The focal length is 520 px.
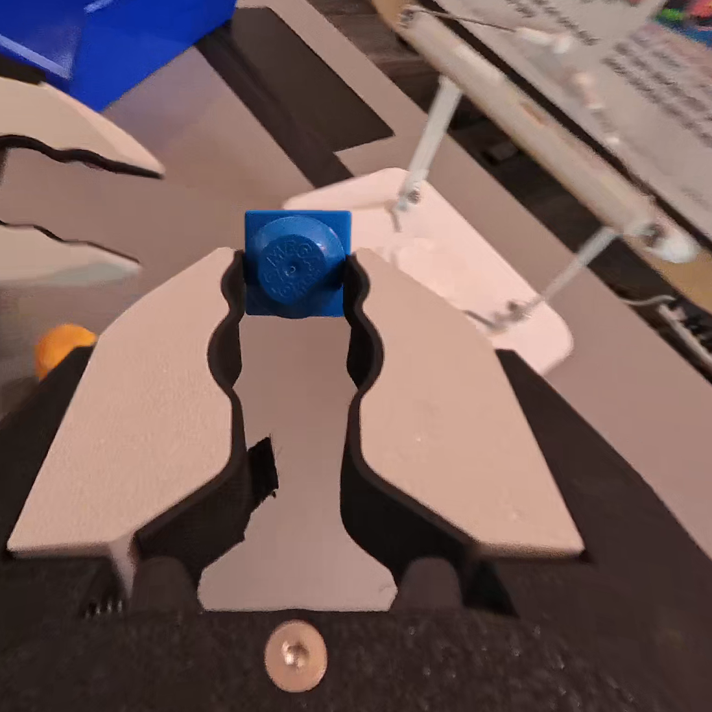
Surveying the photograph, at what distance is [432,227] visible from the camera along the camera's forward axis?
46.3cm

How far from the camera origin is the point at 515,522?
0.072 metres

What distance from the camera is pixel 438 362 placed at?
0.094m

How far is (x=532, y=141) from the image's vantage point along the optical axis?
28.1 cm

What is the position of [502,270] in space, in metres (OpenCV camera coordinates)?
(0.123, -0.080, 0.464)

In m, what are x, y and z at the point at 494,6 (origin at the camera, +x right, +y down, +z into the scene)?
(0.078, -0.203, 0.287)

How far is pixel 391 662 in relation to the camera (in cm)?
5.4

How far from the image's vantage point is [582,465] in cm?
8.0

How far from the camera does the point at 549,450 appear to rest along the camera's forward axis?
0.267ft

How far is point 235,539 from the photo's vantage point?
0.079 m

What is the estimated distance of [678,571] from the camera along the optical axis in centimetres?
6.9

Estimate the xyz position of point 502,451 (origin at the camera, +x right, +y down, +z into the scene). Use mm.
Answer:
(20, 12, 80)
